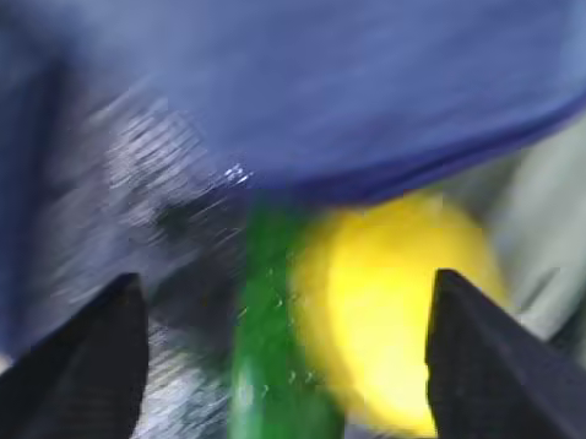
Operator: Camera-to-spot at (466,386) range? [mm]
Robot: 99
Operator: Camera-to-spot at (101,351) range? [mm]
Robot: 94
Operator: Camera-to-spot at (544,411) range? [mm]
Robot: 74
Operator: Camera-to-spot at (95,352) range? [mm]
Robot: 92
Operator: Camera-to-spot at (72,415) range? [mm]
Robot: 83
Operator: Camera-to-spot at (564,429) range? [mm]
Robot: 70
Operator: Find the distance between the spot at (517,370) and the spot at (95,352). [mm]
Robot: 61
